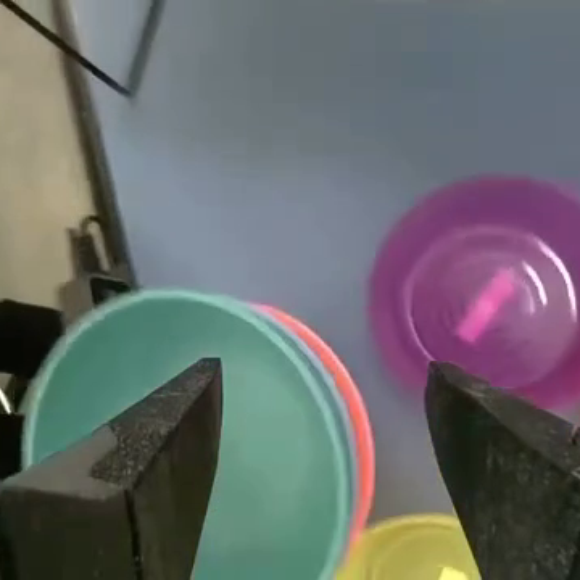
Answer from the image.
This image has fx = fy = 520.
how much to move the arm left or right and up or down so it lines up with the teal bowl at (x=274, y=537)
Options: 1.1cm to the left, 12.6cm down | 1.1cm to the left, 12.6cm up
1.1cm to the left, 12.6cm down
can u tell if the purple bowl at (x=500, y=284) is left or right of gripper
Options: left | right
right
please estimate depth for the teal bowl at (x=274, y=537)
Options: 22.9cm | 36.3cm
22.9cm
Measured only along the gripper's pointing direction, how far away from the fingertips is the purple bowl at (x=500, y=284)?
Options: 25.7cm | 18.1cm | 12.8cm
18.1cm
